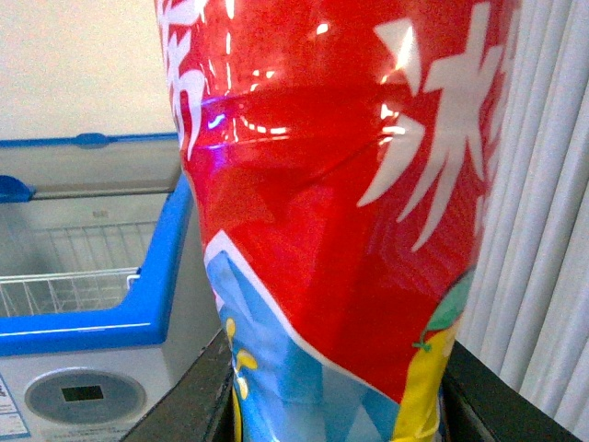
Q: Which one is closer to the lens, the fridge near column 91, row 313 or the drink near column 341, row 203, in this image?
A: drink
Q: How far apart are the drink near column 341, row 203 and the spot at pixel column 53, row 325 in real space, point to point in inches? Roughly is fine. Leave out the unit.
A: 15
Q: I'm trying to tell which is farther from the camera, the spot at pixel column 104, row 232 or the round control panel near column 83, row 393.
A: spot at pixel column 104, row 232
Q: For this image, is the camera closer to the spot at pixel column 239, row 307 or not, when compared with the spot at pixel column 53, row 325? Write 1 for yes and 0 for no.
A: 1
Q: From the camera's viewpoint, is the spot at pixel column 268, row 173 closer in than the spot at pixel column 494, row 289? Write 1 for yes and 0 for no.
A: 1
